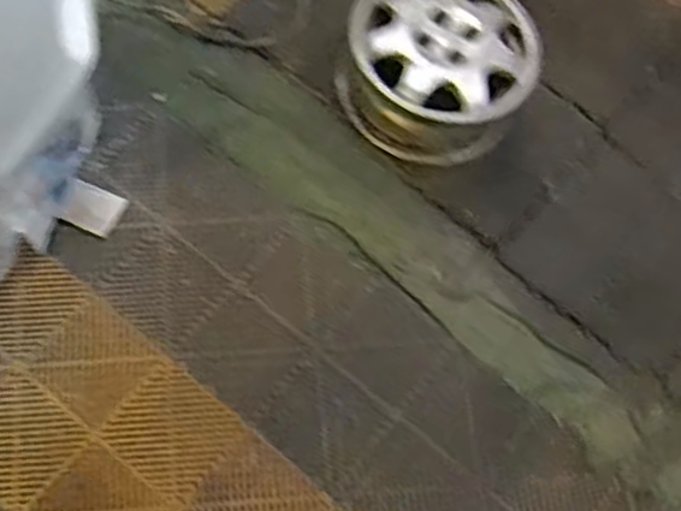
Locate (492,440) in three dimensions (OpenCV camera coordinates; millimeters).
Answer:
(277, 342, 1506)

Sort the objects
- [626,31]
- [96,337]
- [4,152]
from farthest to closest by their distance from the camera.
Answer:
[626,31]
[96,337]
[4,152]

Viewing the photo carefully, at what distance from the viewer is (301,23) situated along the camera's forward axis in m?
1.816

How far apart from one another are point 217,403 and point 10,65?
0.720 metres

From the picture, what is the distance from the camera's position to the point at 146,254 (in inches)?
62.57

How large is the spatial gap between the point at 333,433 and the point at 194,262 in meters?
0.444

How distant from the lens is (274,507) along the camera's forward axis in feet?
4.665

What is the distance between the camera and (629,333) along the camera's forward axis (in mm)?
1666

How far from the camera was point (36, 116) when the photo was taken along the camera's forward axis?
3.781 ft

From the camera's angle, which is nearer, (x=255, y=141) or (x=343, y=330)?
(x=343, y=330)

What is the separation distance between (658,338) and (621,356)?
0.076 m

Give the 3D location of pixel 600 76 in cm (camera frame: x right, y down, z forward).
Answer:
(62.2, -42.8, 207.0)

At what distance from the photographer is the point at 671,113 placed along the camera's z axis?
1.946 metres

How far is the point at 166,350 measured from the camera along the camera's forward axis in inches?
59.75

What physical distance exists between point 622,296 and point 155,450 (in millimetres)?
969

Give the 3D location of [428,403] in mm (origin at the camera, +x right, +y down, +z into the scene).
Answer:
(161, 274, 1505)

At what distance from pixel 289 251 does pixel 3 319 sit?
0.584 meters

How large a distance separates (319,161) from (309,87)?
0.591ft

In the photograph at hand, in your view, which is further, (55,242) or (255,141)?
(255,141)

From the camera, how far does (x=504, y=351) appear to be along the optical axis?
163.6 centimetres

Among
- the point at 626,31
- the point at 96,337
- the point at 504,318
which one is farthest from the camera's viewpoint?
the point at 626,31

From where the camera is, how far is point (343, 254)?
1712mm
